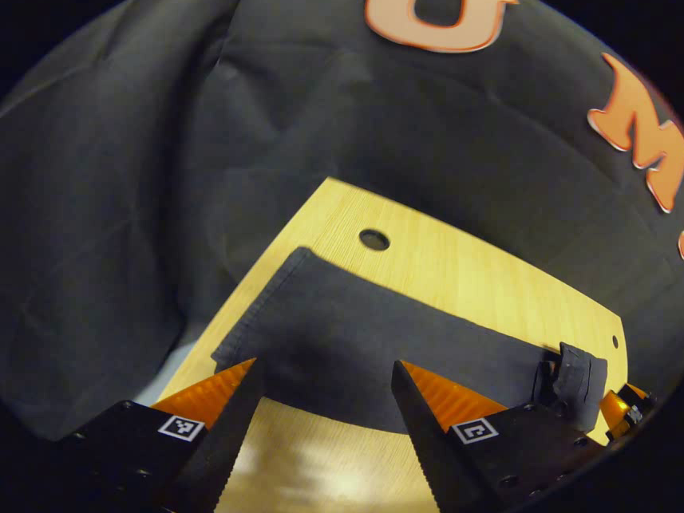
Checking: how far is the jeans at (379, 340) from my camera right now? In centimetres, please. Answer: 30.3 cm
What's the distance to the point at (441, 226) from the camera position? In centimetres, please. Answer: 52.5 cm
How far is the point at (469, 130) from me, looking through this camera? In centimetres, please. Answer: 35.8 cm
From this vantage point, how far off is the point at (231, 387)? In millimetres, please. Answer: 106 mm
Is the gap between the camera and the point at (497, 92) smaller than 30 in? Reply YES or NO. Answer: YES
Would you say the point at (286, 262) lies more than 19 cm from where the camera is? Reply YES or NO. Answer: YES
